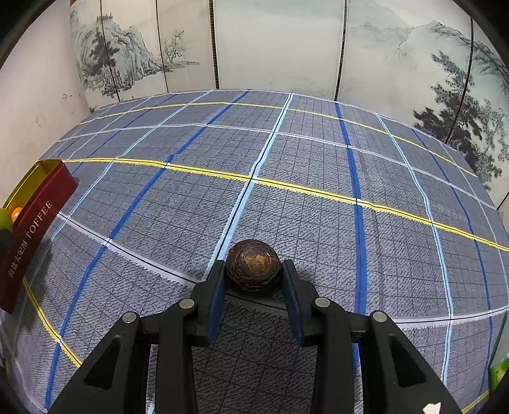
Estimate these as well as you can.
The breadth of the dark brown wrinkled fruit is about 3 centimetres.
The dark brown wrinkled fruit at x=254, y=265 and the desk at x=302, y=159 are 15 centimetres apart.
Depth-wise, of the desk and the dark brown wrinkled fruit, the nearer is the dark brown wrinkled fruit.
